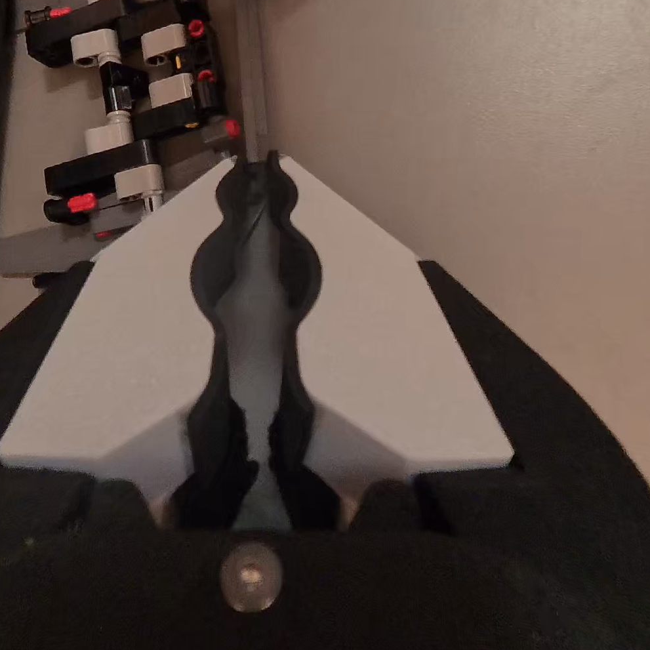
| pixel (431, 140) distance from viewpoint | 145 millimetres |
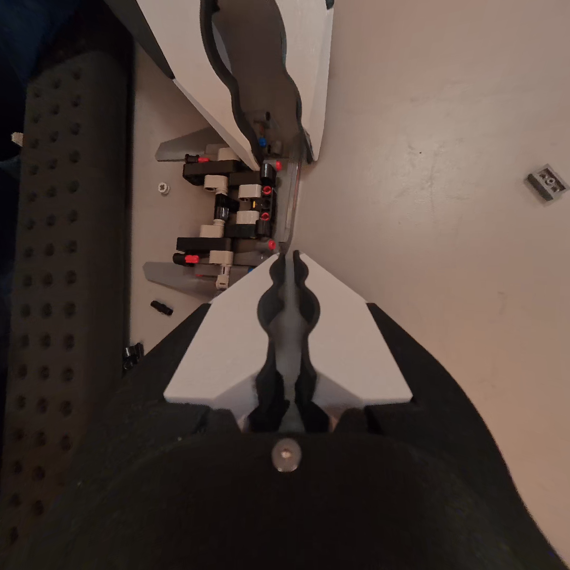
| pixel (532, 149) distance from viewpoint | 125 millimetres |
